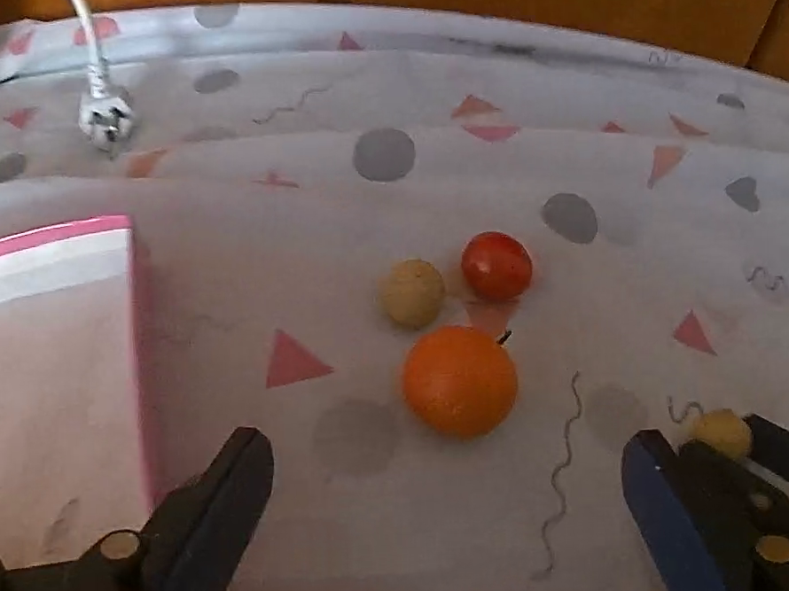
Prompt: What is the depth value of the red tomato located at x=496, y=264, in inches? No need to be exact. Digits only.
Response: 9

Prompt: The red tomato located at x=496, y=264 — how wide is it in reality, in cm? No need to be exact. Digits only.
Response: 3

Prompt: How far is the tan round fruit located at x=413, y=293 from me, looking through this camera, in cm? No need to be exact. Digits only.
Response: 20

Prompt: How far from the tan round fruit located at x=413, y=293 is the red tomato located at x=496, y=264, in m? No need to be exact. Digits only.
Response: 0.04

